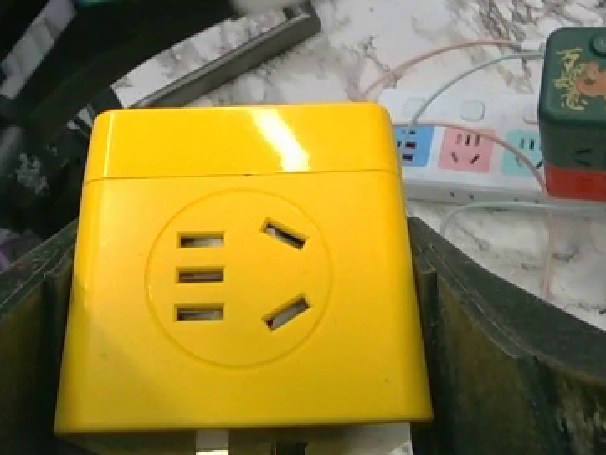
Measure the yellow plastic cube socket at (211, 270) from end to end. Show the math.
True span ≈ 5.7 cm
Opposite edges: (72, 275), (412, 263)
Span in the image = √((412 − 72)² + (275 − 263)²) = 340 px
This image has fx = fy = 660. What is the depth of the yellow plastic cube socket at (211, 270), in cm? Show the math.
Depth = focal length × true span / span in the image = 660 × 5.7 / 340 = 11.1 cm
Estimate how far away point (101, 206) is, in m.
0.116
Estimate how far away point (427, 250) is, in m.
0.116
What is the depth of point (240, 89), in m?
0.595
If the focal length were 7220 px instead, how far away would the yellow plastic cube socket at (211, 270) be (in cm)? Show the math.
Depth = focal length × true span / span in the image = 7220 × 5.7 / 340 = 121.0 cm
